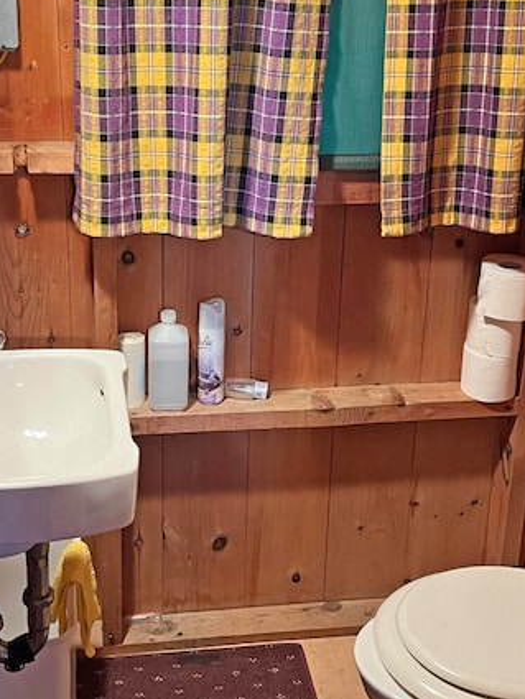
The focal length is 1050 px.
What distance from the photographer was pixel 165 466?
2324 millimetres

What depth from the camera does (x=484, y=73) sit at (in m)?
2.01

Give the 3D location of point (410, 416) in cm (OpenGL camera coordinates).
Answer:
(32, -15, -231)

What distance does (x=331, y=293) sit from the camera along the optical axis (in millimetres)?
2262

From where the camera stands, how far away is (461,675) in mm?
1681

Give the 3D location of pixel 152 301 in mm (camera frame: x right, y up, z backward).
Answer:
(-233, 102, -2202)

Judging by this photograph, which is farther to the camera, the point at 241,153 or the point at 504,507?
the point at 504,507

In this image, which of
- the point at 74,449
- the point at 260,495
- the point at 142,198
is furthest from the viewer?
the point at 260,495

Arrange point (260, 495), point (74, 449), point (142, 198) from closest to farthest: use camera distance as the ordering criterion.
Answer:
point (74, 449) → point (142, 198) → point (260, 495)

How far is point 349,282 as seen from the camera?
2260 mm

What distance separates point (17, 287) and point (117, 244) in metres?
0.22

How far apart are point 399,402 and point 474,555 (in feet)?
1.67

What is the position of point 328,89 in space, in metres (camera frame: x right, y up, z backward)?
(0.13, 0.51, -2.01)

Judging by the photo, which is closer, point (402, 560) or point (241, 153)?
point (241, 153)

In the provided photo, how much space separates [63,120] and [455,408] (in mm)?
1044

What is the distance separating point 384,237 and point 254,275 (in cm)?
29

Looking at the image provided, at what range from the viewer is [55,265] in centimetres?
213

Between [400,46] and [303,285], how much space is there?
55 centimetres

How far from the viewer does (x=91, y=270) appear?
2.14m

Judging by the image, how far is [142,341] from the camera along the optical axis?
2.17 m

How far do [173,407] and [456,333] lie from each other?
2.15 ft

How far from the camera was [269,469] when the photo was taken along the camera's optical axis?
7.82ft

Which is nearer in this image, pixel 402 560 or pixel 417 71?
pixel 417 71
